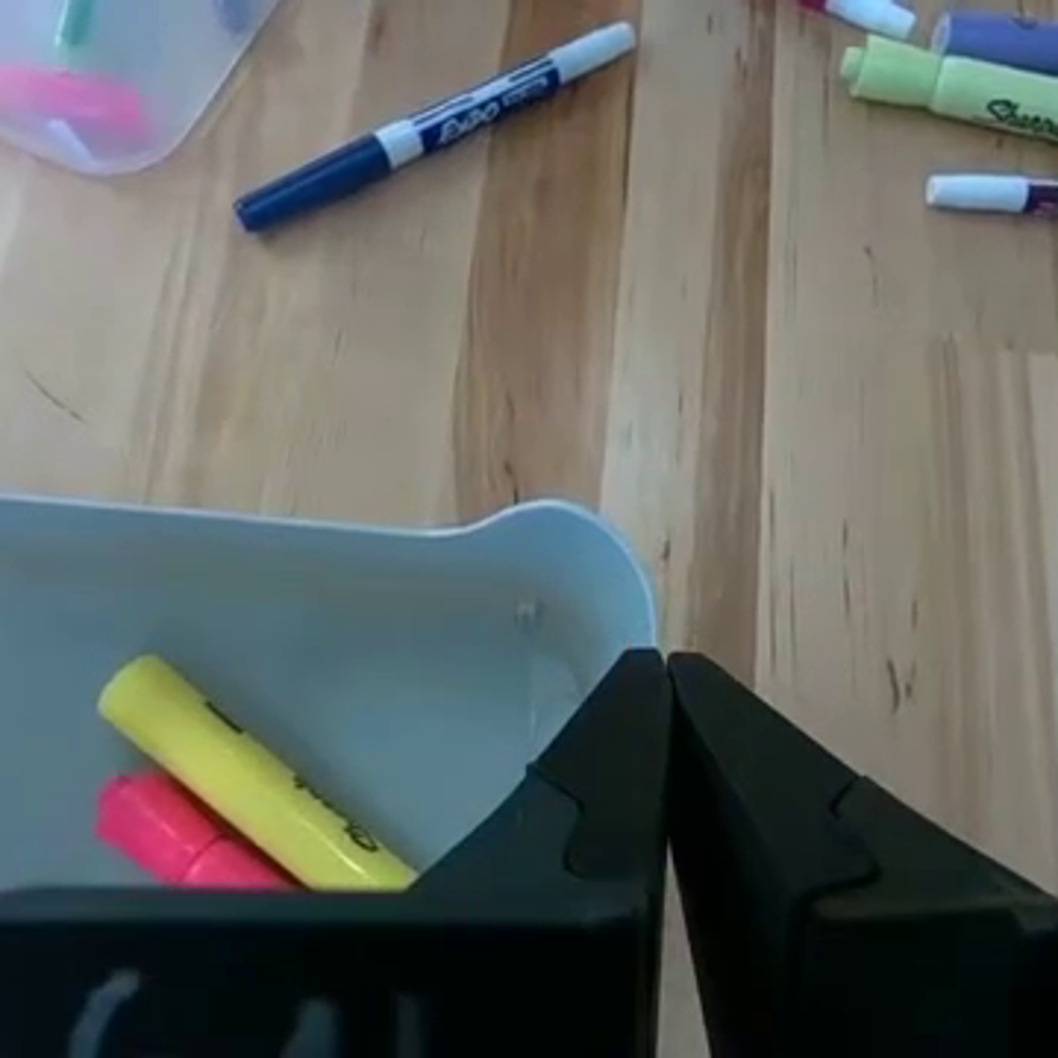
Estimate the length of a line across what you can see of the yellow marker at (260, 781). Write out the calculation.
Physical span ≈ 1.5 cm
Opposite edges: (231, 817), (278, 761)
Span in the image = sqrt((278 - 231)^2 + (817 - 761)^2) = 73 px
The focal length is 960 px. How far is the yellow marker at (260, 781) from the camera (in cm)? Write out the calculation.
Distance = focal length * physical span / span in the image = 960 * 1.5 / 73 = 19.7 cm
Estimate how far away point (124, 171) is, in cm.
28.5
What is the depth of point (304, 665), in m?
0.24
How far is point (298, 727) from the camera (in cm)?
23.5
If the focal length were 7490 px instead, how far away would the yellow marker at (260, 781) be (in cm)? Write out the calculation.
Distance = focal length * physical span / span in the image = 7490 * 1.5 / 73 = 153.9 cm
